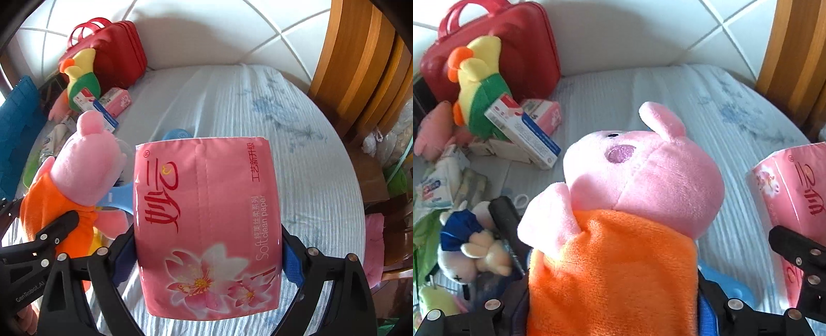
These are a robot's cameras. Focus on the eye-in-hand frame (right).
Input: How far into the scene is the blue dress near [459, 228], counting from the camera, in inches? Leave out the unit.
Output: 7.4
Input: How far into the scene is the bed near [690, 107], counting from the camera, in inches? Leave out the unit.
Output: 16.2
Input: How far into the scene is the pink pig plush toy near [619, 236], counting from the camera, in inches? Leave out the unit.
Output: 3.6
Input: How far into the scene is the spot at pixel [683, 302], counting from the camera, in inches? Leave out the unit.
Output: 3.0
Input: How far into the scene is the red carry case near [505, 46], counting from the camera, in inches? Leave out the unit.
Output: 12.2
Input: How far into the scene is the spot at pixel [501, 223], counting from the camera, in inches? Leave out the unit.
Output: 8.8
